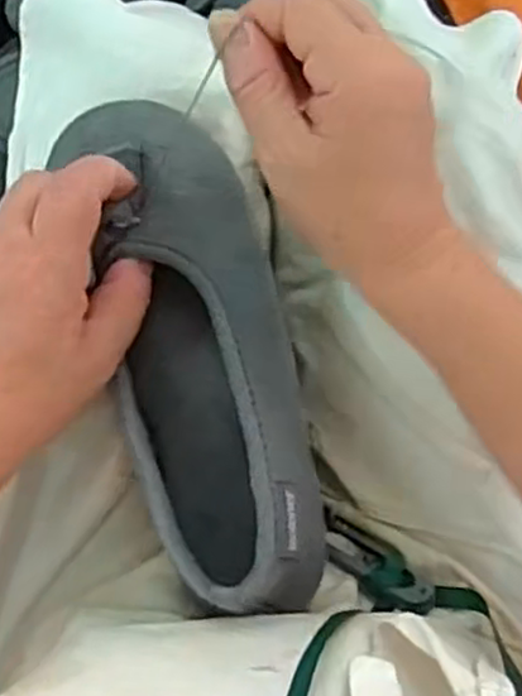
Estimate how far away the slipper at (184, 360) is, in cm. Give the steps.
Opposite edges: (132, 99), (275, 612)
True size across the line of sight ≈ 23.4 cm
Apparent size = √((275 - 132)² + (612 - 99)²) = 533 px
Focal length ≈ 840 px
Distance = focal length × true size / apparent size = 840 × 23.4 / 533 = 36.9 cm
